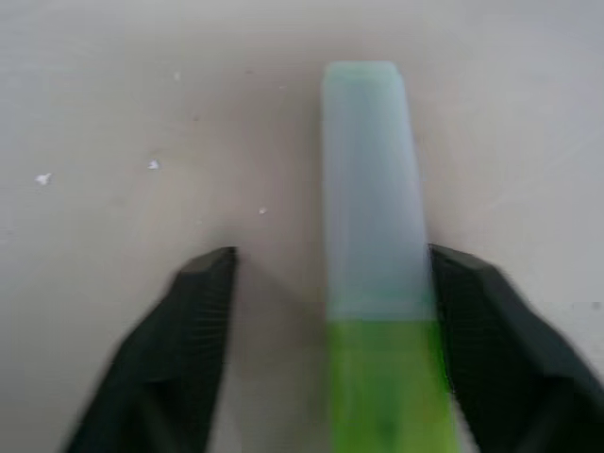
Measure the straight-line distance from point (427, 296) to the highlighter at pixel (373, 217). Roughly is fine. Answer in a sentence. Between point (427, 296) and the highlighter at pixel (373, 217), the distance is 0.02 metres.
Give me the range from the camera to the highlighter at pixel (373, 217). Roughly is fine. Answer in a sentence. The picture puts the highlighter at pixel (373, 217) at a depth of 0.09 metres.
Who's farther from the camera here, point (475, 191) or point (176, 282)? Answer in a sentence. Between point (475, 191) and point (176, 282), the more distant from the lens is point (475, 191).
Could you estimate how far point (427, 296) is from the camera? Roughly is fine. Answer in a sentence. Measured from the camera, point (427, 296) is 0.09 metres away.
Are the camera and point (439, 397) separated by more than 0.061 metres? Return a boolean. true
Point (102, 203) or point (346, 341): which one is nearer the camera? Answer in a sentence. Of point (102, 203) and point (346, 341), the shallower in depth is point (346, 341).
